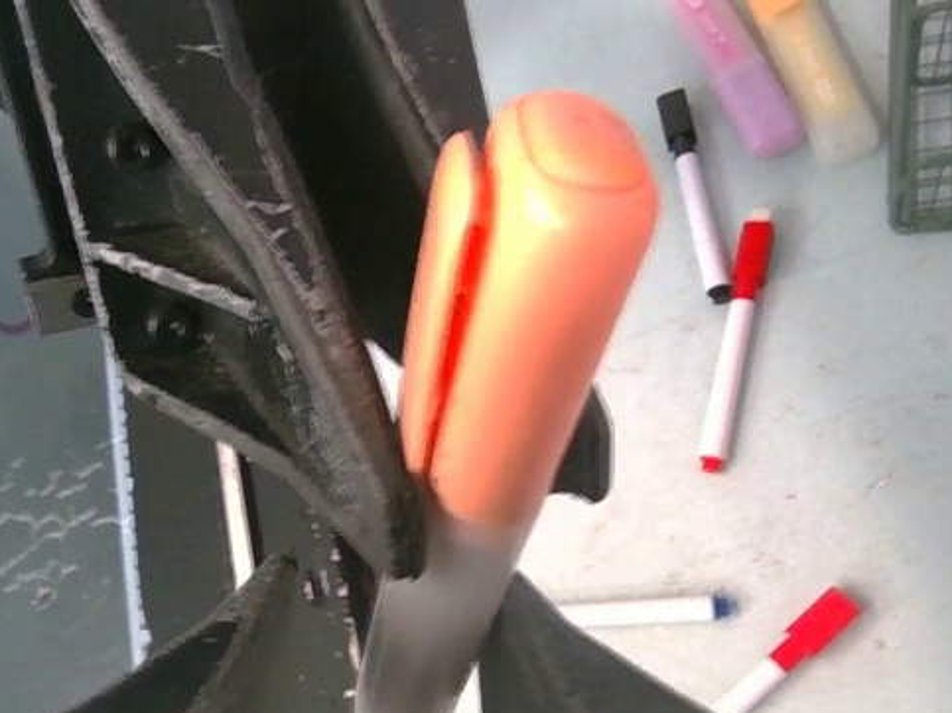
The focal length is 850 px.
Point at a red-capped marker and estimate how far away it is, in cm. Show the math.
Location: (757, 227)
Endpoints: (711, 472), (762, 209)
Span in pixels = sqrt((762 - 711)^2 + (472 - 209)^2) = 268 px
True span ≈ 11.0 cm
Distance from the camera = focal length * true span / span in pixels = 850 * 11.0 / 268 = 34.9 cm
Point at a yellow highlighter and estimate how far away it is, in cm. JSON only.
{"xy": [811, 64], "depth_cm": 35.0}
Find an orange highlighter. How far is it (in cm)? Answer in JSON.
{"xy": [544, 205], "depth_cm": 6.9}
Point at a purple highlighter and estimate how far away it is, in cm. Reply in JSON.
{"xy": [757, 107], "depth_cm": 35.2}
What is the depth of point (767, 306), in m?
0.345
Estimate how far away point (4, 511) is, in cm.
51.6
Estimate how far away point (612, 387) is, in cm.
36.6
